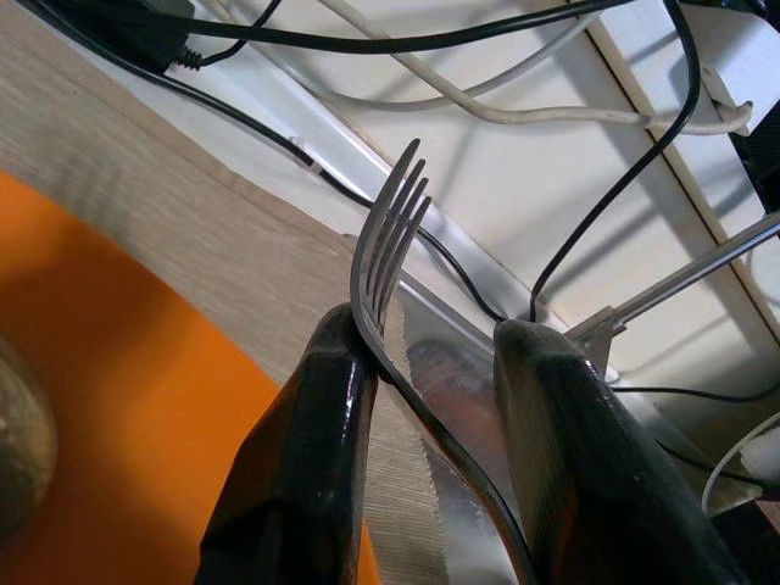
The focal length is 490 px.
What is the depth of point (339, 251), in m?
0.297
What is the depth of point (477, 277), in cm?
46.6
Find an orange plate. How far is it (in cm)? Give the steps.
Pixel: (159, 399)
Endpoints: (39, 379), (268, 379)
Size in the image = 268 - 39 = 229 px
True size: about 6.9 cm
Distance from the camera = focal length * true size / size in the image = 490 * 6.9 / 229 = 14.8 cm
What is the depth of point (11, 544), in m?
0.103
